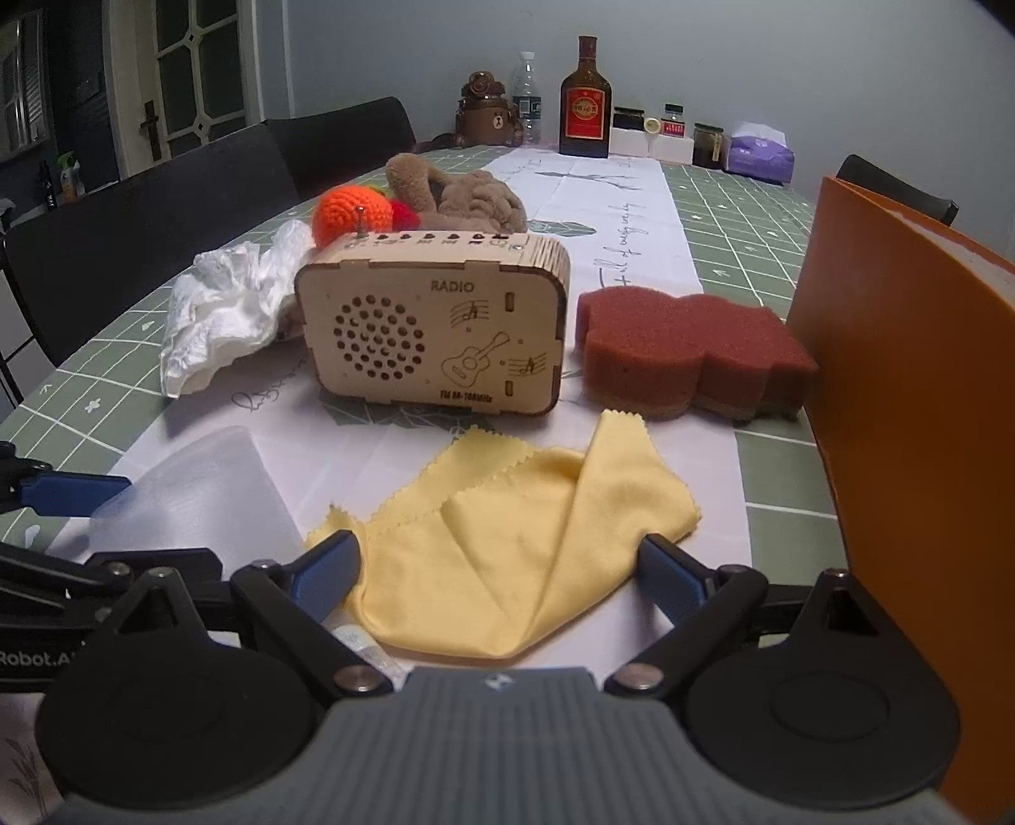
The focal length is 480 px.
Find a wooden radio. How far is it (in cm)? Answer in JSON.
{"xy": [456, 319], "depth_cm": 18.2}
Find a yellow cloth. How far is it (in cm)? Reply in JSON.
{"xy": [509, 537], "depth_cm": 16.1}
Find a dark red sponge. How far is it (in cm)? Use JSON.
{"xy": [660, 353], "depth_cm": 19.4}
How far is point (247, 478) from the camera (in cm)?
18.1
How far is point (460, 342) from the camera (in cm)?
18.9
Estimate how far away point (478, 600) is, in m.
0.14
